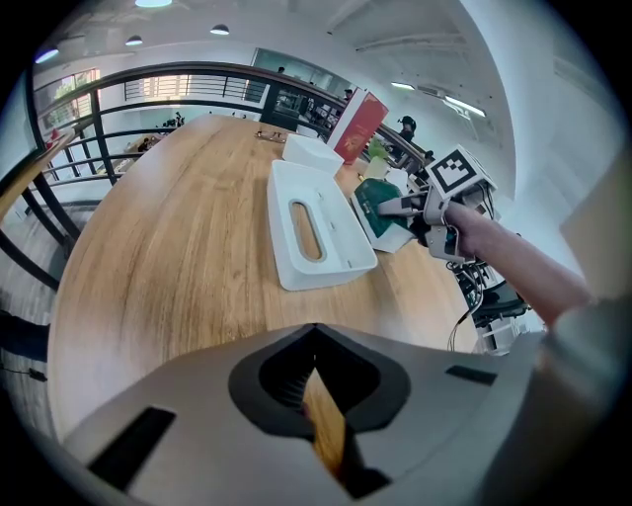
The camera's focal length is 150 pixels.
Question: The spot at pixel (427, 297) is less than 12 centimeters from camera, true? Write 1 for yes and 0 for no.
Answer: 0

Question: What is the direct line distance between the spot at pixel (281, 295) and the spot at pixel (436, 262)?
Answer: Approximately 54.2 centimeters.

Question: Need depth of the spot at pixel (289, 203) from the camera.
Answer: Roughly 26.5 centimeters from the viewpoint.

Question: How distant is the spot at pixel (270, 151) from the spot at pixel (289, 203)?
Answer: Looks like 23.3 centimeters.

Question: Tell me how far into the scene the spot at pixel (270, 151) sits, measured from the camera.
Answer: Somewhere near 36.4 centimeters.

